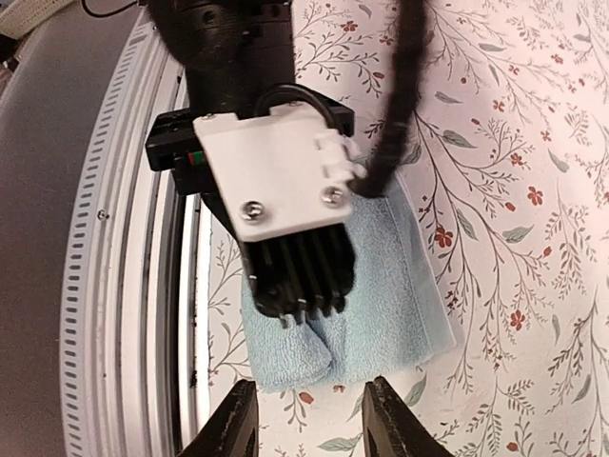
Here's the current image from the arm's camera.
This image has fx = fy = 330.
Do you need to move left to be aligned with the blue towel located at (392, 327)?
no
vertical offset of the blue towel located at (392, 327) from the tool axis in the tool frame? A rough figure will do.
7 cm down
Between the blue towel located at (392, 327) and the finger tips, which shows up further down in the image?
the finger tips
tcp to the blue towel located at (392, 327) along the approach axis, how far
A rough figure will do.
about 10 cm
